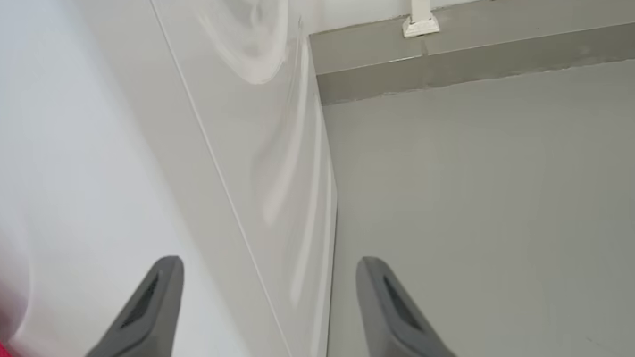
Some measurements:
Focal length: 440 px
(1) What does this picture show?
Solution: It shows a gripper's view of a shiny white sheet-like surface beside a plain grey surface with a raised grey edge.
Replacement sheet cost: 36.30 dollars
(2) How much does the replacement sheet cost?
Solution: 36.30 dollars
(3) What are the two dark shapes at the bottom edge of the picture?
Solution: They are the two grey fingers of a gripper.
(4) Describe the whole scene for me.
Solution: A glossy white sheet or panel with a thin line running along it fills the left side, and a plain grey surface fills the right. A grey ledge runs across the top right with a small white post foot on it. Two gripper fingers reach in from below, and there is a bit of red at the lower left corner.
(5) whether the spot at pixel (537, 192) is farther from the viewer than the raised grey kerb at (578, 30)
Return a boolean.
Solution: false
